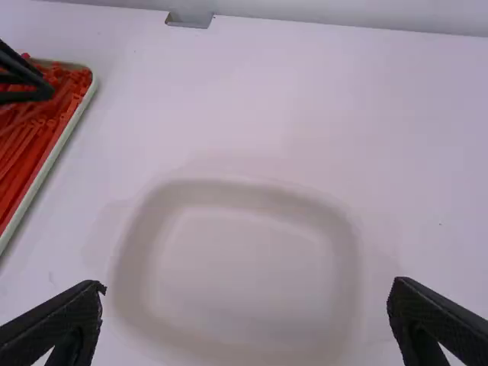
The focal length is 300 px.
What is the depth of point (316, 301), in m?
0.240
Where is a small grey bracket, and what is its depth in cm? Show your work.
Location: (200, 22)
Edges: (166, 19), (211, 20)
Size in the image = √((211 − 166)² + (20 − 19)²) = 45 px
Physical size ≈ 6.6 cm
Depth = focal length × physical size ÷ size in the image = 300 × 6.6 ÷ 45 = 44.0 cm
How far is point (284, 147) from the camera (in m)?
0.314
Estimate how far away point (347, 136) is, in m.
0.316
